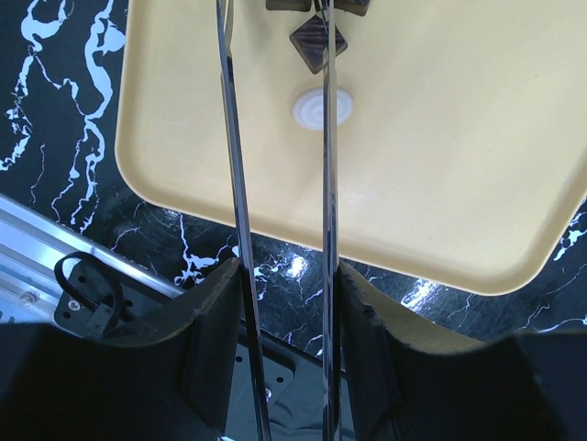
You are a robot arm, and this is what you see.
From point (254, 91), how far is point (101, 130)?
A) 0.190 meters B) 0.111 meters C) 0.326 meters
B) 0.111 meters

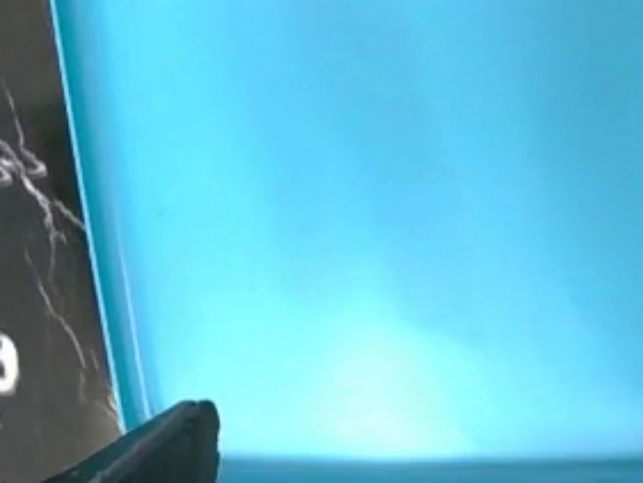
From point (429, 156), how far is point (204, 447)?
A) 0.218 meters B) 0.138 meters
B) 0.138 meters

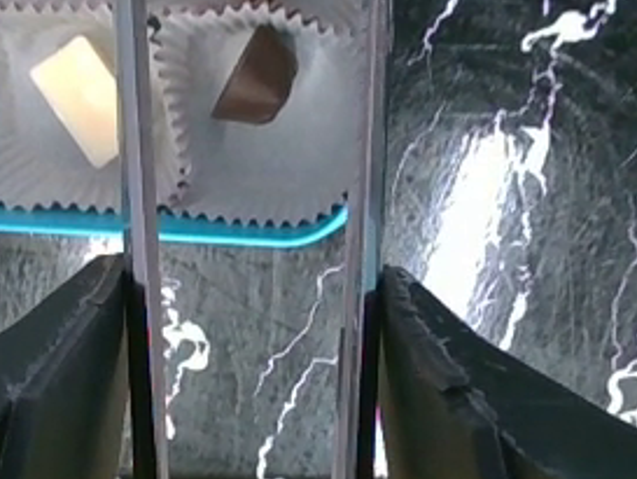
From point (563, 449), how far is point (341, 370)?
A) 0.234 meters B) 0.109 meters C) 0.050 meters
A) 0.234 meters

